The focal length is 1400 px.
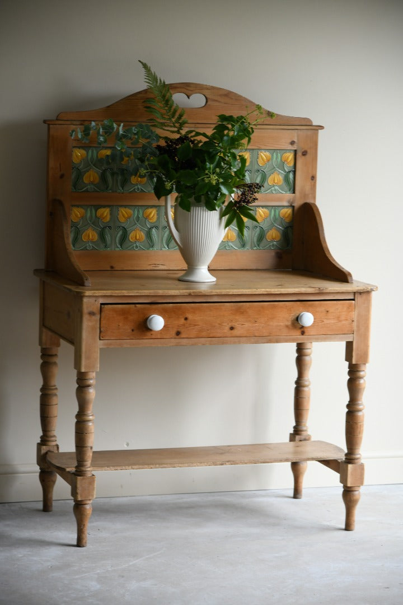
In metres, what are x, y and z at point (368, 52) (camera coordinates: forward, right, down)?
(5.78, 0.69, -1.03)

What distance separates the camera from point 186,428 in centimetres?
572

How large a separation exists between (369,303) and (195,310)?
67 cm

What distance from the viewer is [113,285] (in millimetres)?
4582

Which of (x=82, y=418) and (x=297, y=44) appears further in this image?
(x=297, y=44)

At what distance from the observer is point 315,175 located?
555cm

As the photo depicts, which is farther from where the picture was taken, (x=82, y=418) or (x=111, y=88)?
(x=111, y=88)

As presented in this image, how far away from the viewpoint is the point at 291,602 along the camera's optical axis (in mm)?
4114

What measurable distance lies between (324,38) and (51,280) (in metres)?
1.69

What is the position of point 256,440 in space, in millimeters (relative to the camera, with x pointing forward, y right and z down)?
(5847, 228, 573)

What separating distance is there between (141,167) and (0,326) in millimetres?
842

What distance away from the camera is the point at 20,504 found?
541 cm

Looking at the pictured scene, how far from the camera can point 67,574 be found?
14.3ft

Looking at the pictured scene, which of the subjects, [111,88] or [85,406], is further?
[111,88]

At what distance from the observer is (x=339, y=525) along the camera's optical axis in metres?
5.21

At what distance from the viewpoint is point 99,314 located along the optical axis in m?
4.40

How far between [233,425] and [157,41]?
5.24ft

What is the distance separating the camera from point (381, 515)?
5425 mm

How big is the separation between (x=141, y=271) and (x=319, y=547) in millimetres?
1235

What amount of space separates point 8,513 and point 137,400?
28.8 inches

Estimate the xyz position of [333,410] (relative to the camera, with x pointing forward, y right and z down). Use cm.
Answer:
(600, 57, 46)
